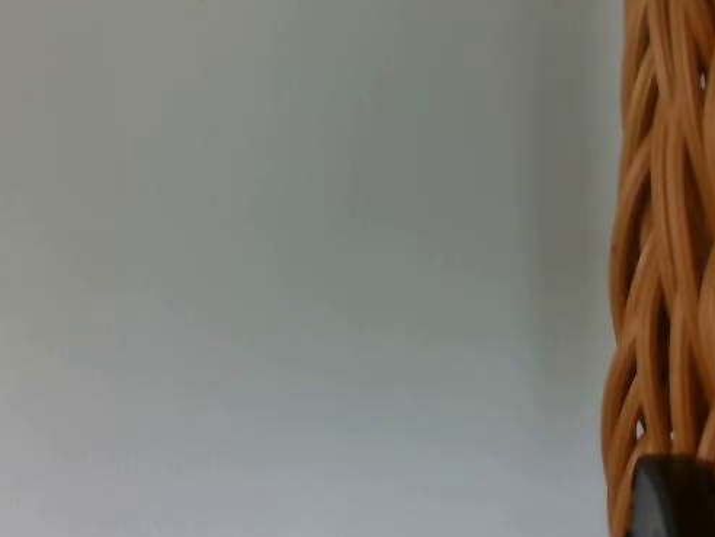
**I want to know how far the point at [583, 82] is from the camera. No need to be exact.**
roughly 34 cm

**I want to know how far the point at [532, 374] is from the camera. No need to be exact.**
roughly 34 cm

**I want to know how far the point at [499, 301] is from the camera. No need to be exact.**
roughly 33 cm

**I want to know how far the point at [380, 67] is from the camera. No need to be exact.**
roughly 31 cm

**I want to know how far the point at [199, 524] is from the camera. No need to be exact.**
roughly 30 cm

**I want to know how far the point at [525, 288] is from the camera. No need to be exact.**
roughly 34 cm

